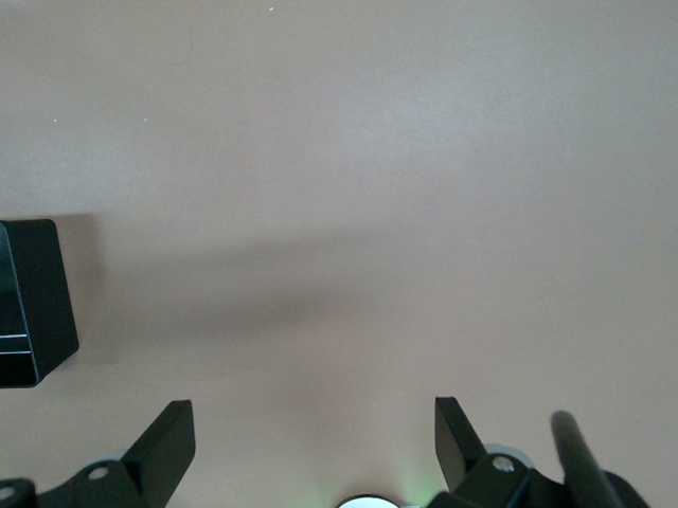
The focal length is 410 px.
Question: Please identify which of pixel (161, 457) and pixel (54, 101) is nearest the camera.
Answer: Pixel (161, 457).

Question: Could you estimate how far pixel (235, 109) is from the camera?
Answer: 589 millimetres.

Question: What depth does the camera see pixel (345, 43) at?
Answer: 563 millimetres.

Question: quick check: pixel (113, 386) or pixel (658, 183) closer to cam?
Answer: Pixel (658, 183).

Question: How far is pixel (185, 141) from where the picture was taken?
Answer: 602 millimetres.

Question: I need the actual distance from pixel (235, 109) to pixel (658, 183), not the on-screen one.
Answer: 612 millimetres.

